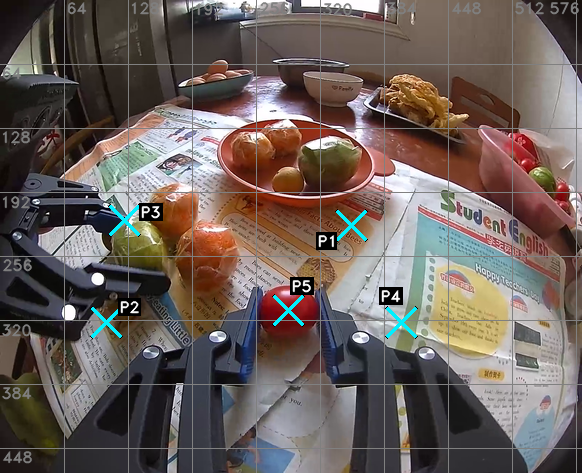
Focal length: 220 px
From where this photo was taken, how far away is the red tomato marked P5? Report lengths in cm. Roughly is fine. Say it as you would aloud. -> Ten centimetres.
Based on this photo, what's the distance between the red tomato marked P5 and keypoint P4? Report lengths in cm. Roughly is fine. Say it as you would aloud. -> Seven centimetres.
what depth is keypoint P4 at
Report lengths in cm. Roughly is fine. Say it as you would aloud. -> Twelve centimetres.
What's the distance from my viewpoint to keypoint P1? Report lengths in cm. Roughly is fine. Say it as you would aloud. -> Seventeen centimetres.
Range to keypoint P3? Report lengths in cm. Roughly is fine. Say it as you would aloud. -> Thirteen centimetres.
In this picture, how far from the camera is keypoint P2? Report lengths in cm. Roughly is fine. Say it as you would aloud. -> Eleven centimetres.
